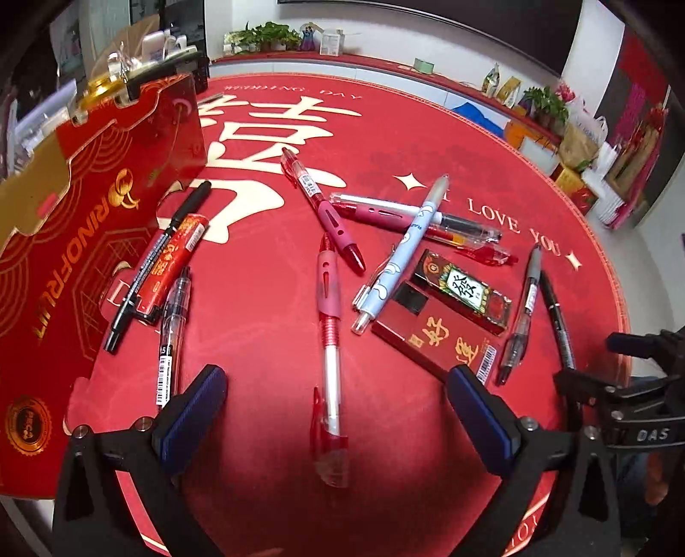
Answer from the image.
| pale blue pen (x, y) | (402,249) |
| pixel of the black marker | (148,261) |
| distance between the dark box @ (462,287) and the point at (161,199) | 0.21 m |
| the round red table mat @ (265,343) vs the point at (214,91) nearer | the round red table mat @ (265,343) |
